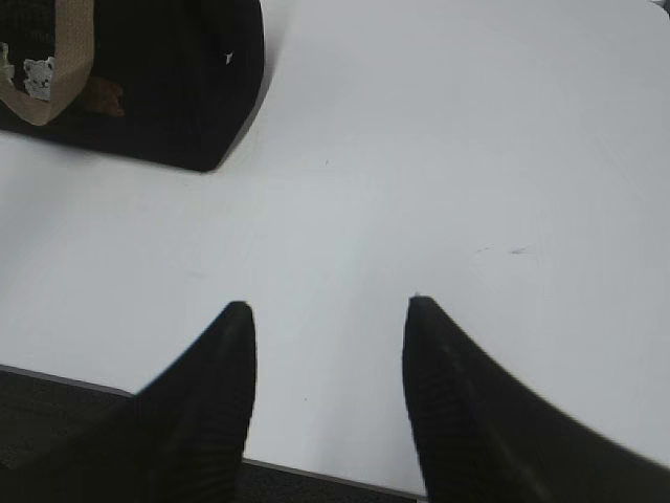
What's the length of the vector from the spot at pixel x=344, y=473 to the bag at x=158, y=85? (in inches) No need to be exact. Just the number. 11
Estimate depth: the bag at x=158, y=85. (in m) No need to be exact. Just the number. 0.37
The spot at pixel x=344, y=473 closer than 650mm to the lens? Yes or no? yes
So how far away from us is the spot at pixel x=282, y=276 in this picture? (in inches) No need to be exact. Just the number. 15
